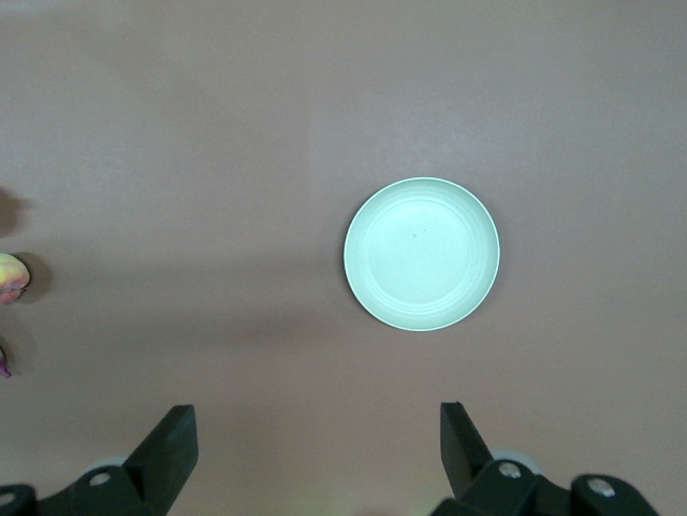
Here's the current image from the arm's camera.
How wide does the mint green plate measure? 224 millimeters
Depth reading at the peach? 596 millimeters
